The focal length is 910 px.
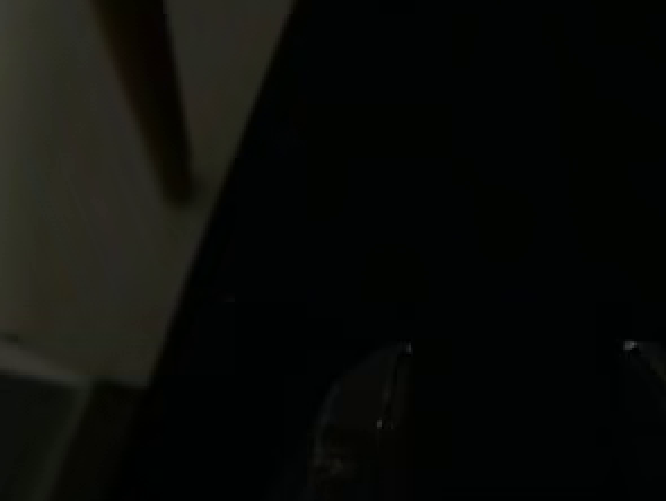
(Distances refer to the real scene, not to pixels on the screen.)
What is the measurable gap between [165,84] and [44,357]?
0.787 feet

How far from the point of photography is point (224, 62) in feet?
2.59

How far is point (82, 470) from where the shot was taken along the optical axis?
696 millimetres

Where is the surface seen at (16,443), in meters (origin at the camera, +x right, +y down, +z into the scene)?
(-0.205, 0.128, 0.630)

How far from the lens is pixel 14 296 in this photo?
0.76 meters

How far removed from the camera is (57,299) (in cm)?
75.2

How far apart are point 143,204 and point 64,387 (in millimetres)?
167

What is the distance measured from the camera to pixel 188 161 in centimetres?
74.7

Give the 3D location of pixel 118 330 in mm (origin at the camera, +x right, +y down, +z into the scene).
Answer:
(-164, 64, 739)

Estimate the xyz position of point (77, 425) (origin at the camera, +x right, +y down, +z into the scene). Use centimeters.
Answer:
(-17.5, 12.3, 66.4)

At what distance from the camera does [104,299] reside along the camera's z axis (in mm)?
747

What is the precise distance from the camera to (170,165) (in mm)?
727

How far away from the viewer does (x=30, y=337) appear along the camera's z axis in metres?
0.74

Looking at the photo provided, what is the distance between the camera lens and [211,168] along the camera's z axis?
760 mm
